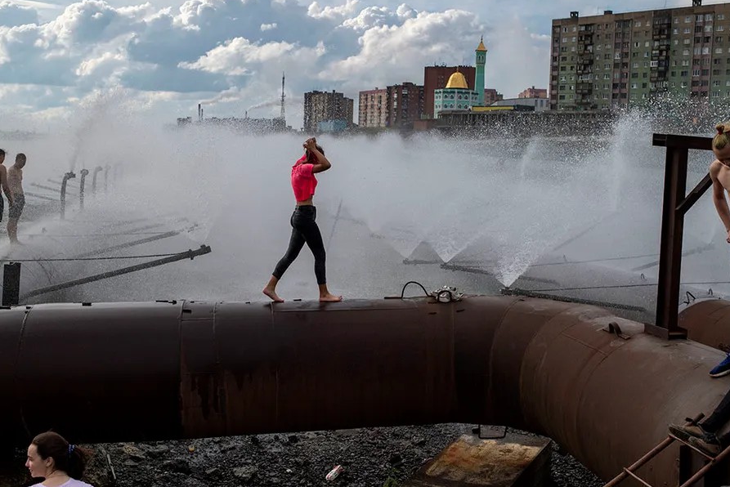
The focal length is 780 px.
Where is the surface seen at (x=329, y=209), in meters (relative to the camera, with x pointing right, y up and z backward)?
(-1.63, 1.57, -35.91)

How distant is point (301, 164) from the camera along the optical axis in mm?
7968

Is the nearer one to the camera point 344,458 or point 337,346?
point 337,346

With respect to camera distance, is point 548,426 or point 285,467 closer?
point 548,426

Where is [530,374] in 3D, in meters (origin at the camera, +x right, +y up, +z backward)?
(1.37, -1.08, -6.42)

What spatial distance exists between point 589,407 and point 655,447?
2.91ft

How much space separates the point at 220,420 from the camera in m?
6.63

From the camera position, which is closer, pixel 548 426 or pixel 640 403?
pixel 640 403

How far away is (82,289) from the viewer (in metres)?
16.5

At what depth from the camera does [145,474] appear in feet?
26.5

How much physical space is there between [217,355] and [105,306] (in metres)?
1.14

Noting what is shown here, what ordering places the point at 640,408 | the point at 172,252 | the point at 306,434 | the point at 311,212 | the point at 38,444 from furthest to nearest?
1. the point at 172,252
2. the point at 306,434
3. the point at 311,212
4. the point at 640,408
5. the point at 38,444

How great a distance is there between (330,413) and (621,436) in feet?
8.67

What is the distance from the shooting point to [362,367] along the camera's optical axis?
22.1ft

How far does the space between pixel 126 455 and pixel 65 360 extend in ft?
8.11

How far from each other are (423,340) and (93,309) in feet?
9.52

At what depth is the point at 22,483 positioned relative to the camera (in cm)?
671

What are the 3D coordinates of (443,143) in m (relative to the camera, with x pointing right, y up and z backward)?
(5.91, 7.54, -58.36)

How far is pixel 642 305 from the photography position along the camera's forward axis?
1520 centimetres

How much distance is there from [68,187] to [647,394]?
38853 millimetres

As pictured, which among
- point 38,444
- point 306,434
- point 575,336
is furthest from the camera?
point 306,434

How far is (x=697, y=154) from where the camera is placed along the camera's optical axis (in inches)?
1876

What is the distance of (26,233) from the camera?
1967 cm
